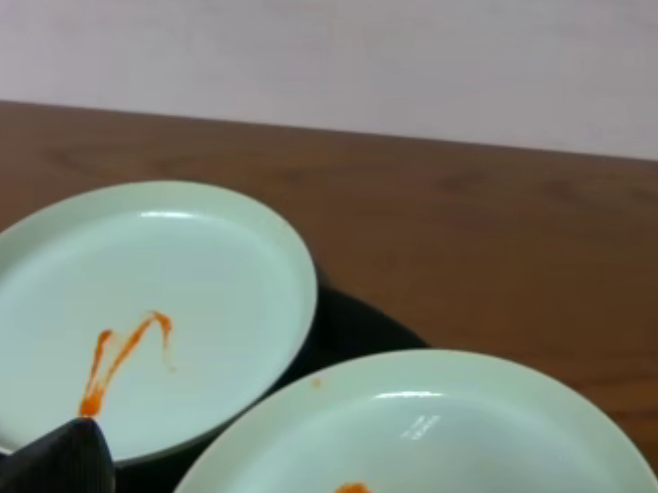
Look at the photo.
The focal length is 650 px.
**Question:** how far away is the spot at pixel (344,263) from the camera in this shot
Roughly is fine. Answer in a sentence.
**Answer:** The range from the camera to the spot at pixel (344,263) is 43 cm.

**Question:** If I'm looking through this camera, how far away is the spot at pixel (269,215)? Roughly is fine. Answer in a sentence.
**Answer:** The camera sees the spot at pixel (269,215) at a depth of 39 cm.

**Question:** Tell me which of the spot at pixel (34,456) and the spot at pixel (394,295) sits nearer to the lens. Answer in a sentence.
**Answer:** Of the spot at pixel (34,456) and the spot at pixel (394,295), the lower depth value goes to the spot at pixel (34,456).

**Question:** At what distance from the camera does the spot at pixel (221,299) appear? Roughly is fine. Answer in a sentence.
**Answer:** The spot at pixel (221,299) has a depth from the camera of 37 cm.

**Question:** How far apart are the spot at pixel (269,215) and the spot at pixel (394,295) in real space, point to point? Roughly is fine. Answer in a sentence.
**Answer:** The distance from the spot at pixel (269,215) to the spot at pixel (394,295) is 9 cm.

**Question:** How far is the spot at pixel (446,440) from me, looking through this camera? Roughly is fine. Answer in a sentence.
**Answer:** By my estimate, the spot at pixel (446,440) is 28 cm from the camera.

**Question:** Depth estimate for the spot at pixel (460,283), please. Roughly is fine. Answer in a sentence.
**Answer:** The z-distance from the camera to the spot at pixel (460,283) is 42 cm.

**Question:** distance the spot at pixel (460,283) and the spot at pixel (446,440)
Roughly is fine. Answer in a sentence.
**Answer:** The spot at pixel (460,283) and the spot at pixel (446,440) are 15 cm apart.

